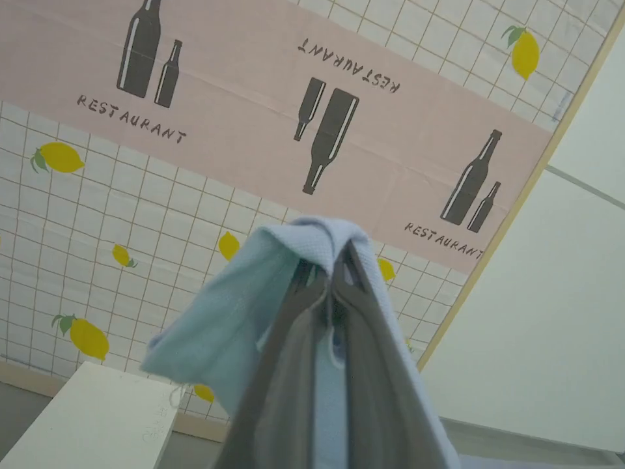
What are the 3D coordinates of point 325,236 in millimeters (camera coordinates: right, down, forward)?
(4, 1, 95)

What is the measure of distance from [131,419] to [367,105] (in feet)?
2.349

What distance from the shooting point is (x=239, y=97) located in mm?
499

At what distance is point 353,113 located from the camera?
20.38 inches

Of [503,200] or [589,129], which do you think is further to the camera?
[589,129]

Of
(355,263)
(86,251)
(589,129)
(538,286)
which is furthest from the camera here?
(538,286)

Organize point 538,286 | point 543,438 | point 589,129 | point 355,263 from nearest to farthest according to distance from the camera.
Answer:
point 355,263, point 589,129, point 538,286, point 543,438

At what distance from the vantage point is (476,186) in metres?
0.575

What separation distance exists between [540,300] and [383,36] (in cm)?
84.8

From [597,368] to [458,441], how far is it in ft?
1.703

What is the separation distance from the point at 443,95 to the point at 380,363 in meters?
0.559

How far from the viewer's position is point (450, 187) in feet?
1.876

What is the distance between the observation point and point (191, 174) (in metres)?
0.538

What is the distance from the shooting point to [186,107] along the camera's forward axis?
1.639 feet

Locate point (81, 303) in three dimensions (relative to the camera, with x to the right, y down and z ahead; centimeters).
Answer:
(-44.9, 13.5, 61.6)

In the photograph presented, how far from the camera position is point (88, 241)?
1.873ft

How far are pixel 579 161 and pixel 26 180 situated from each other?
1.176m

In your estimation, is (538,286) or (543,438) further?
(543,438)

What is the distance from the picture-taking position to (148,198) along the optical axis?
1.800 feet

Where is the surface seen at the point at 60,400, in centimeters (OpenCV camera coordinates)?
(-46.4, 30.6, 57.8)

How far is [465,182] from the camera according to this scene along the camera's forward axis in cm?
57.0

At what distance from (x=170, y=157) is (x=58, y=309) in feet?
1.286

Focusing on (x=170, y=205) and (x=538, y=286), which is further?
(x=538, y=286)
